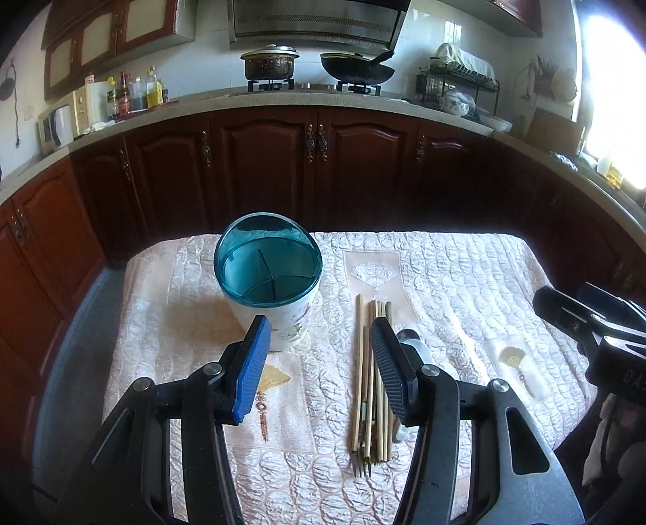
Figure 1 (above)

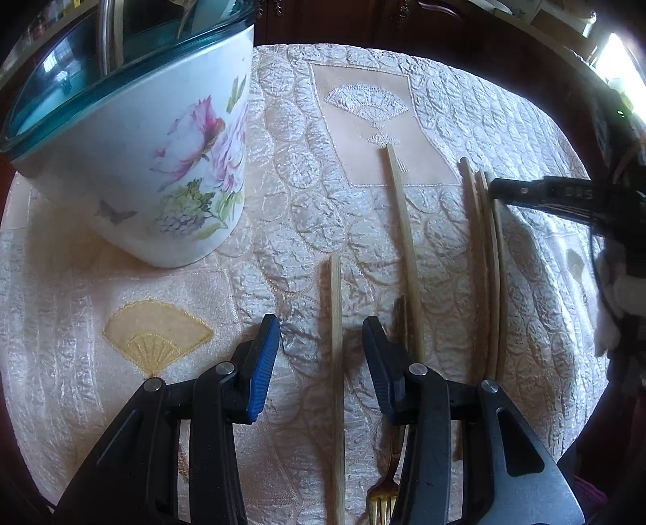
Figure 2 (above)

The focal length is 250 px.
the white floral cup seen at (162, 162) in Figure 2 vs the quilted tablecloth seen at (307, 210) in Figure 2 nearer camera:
the white floral cup
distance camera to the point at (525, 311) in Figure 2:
137 mm
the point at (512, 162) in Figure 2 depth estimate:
210 mm
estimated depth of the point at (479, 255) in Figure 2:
150 mm
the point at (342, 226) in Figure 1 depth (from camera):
1107 mm
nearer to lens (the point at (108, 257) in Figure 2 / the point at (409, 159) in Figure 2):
the point at (108, 257) in Figure 2
